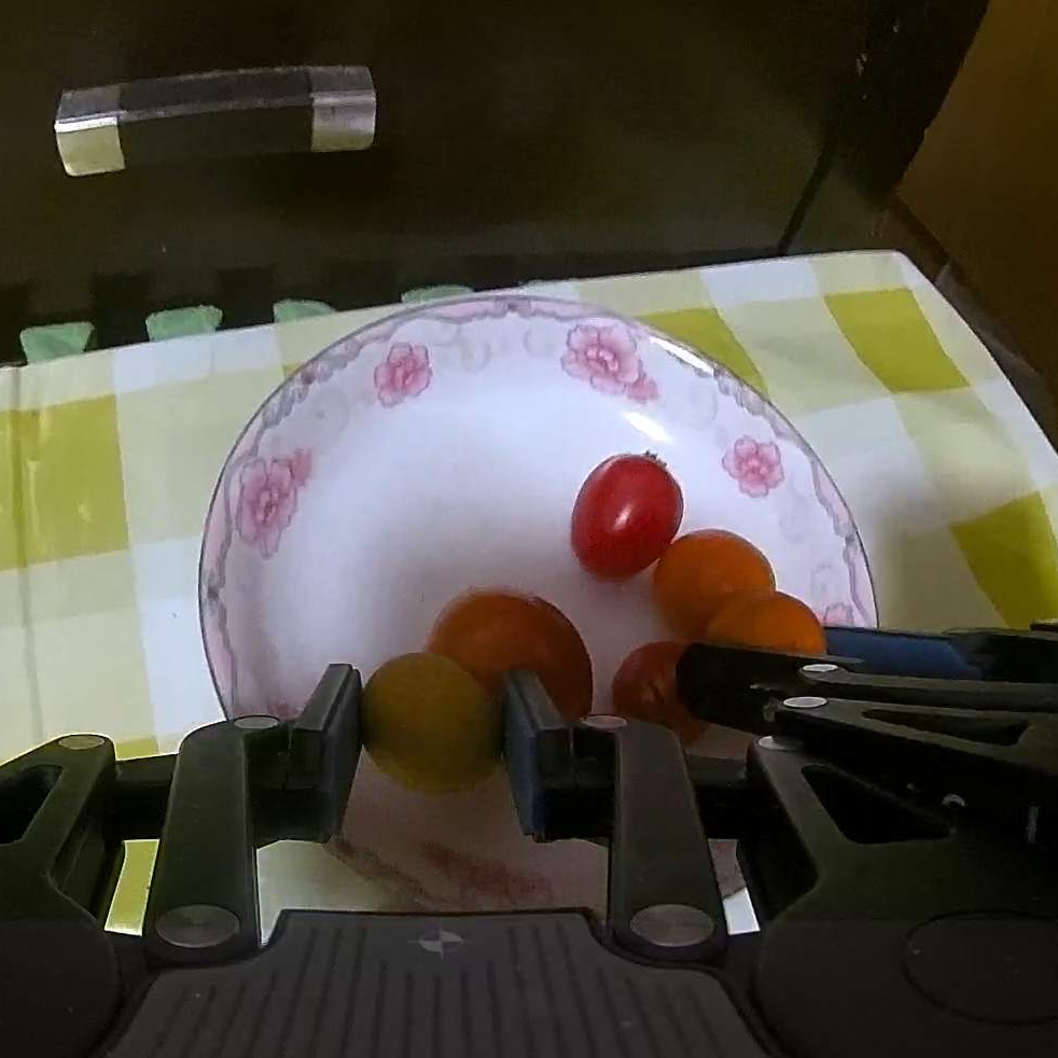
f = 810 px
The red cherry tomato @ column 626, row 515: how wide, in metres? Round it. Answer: 0.04 m.
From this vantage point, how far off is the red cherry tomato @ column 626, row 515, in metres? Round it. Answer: 0.22 m.
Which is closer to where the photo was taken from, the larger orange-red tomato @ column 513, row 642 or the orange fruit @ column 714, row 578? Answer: The larger orange-red tomato.
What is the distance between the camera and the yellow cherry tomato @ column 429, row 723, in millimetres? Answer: 139 mm.
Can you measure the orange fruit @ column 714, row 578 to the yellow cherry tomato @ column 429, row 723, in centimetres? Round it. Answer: 10 cm.
